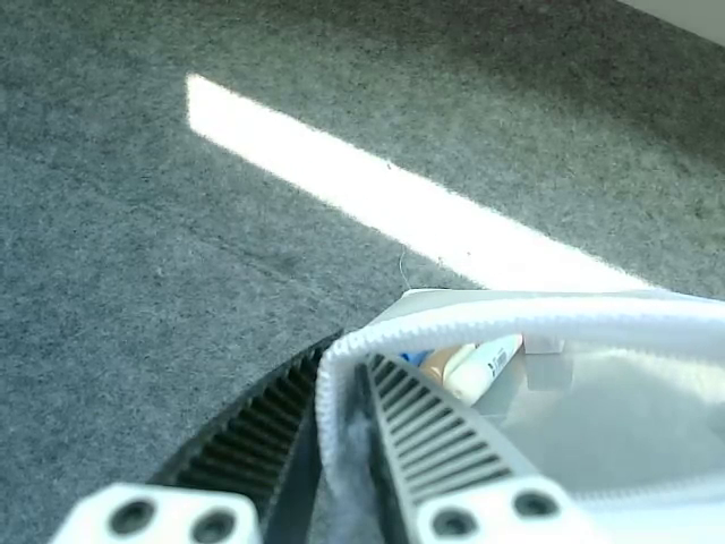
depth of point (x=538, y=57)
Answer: 0.36 metres
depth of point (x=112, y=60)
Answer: 0.34 metres
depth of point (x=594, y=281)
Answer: 0.31 metres
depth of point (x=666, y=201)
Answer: 0.33 metres
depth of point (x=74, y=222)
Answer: 0.30 metres
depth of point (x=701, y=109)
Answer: 0.35 metres
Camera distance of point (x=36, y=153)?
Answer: 0.31 metres
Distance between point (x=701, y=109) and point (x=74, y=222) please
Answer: 0.42 metres
